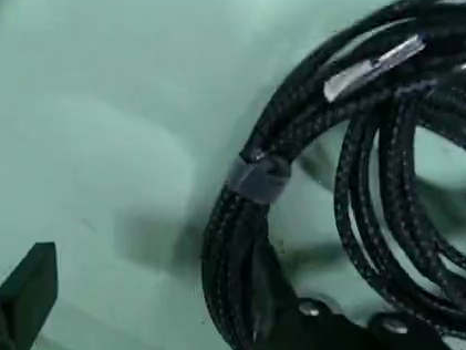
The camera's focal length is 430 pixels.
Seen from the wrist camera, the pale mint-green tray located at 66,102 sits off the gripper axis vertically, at 5 cm up.
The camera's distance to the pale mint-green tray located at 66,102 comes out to 17 cm.
